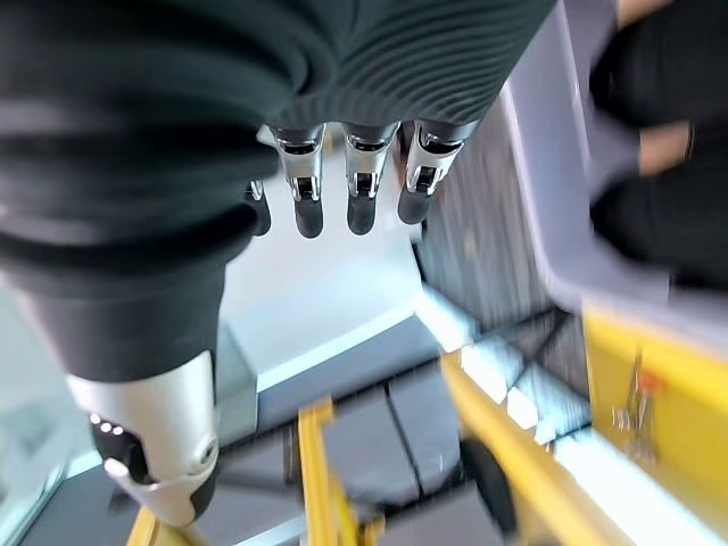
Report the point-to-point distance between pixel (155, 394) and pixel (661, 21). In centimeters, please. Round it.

around 41 cm

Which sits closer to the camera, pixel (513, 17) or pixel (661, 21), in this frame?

pixel (513, 17)

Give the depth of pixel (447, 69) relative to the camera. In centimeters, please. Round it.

around 7 cm

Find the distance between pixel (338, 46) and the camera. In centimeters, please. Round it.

around 6 cm

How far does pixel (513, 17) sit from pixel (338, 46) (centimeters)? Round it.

around 3 cm

